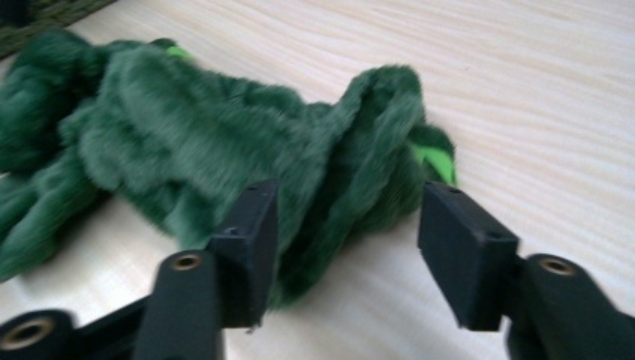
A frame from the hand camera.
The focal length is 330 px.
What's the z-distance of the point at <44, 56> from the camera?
18.6 cm
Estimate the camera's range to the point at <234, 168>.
12.9 cm
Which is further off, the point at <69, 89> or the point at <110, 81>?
the point at <69, 89>
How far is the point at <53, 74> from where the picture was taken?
18.5 cm
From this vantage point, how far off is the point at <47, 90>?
18.3 cm
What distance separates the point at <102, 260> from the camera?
17.5 cm
